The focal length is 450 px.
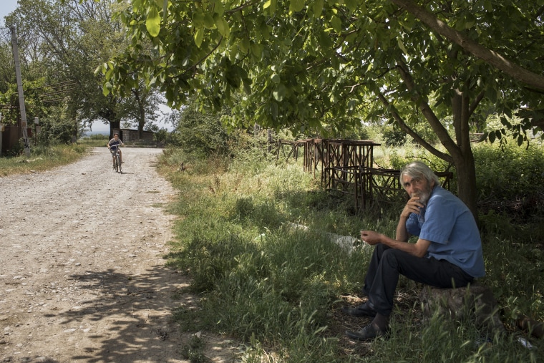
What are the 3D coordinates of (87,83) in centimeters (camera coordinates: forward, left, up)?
(4341, 1774, 944)

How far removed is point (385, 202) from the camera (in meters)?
8.64

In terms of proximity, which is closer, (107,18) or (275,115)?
(275,115)

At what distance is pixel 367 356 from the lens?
3.49m

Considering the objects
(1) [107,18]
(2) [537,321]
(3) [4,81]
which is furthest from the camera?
(1) [107,18]

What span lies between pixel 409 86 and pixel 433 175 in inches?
143

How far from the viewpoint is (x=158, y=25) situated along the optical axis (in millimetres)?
2535

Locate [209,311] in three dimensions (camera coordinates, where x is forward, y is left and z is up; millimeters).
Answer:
(4375, 607, -1257)

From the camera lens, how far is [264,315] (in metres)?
4.08

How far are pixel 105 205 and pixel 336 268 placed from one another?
290 inches

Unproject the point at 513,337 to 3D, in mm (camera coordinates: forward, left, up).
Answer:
(3443, -1844, -1191)

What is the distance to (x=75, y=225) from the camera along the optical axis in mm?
8539

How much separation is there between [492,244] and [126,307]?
490 centimetres

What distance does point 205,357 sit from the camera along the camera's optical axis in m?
3.61

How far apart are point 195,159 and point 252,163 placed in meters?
4.23

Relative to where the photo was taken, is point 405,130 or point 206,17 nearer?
point 206,17

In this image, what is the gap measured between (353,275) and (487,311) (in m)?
1.60

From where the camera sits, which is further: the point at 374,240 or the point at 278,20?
the point at 278,20

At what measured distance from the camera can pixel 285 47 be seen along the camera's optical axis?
5.39m

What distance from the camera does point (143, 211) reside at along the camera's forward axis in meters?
10.3

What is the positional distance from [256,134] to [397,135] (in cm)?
1336

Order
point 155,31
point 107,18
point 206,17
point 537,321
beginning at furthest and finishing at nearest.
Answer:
point 107,18
point 537,321
point 206,17
point 155,31

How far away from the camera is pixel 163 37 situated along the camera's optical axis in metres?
5.06
